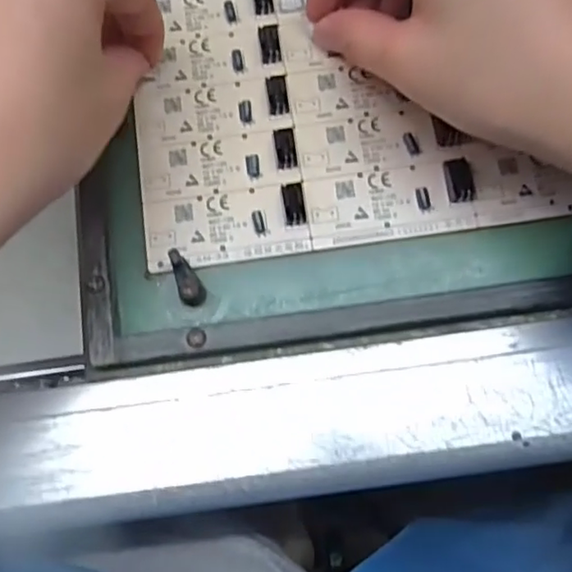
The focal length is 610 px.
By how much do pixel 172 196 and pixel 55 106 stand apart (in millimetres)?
84

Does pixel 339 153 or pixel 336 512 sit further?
pixel 336 512

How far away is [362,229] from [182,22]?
12.0cm

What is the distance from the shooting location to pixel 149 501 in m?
0.211

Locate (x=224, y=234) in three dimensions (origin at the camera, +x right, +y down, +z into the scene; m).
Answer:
(-0.024, -0.021, 0.243)

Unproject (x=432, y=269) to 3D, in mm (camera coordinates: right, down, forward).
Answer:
(55, -6, 233)

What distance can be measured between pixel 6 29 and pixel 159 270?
0.350 feet

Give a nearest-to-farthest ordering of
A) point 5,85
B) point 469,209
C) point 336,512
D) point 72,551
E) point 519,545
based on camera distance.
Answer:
point 5,85 < point 469,209 < point 72,551 < point 519,545 < point 336,512

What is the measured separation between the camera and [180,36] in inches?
10.31

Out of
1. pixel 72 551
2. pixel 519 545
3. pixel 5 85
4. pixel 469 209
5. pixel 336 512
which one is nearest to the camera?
pixel 5 85

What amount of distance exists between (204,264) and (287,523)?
1.688 feet

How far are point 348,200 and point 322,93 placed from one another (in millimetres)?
48

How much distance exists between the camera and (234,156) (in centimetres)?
25.0

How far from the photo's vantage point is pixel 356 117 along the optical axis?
0.826 ft

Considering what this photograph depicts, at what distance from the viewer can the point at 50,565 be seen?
0.403 meters

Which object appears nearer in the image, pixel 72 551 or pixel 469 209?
pixel 469 209

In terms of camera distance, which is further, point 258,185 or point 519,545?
point 519,545

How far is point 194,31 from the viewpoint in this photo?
0.862ft

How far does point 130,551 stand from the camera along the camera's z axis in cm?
42.4

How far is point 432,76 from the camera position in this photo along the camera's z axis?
0.194 meters

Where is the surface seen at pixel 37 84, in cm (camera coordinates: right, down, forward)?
(-6.5, -5.3, 15.9)

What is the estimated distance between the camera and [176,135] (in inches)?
9.95

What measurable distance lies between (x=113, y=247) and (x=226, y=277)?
0.046 meters
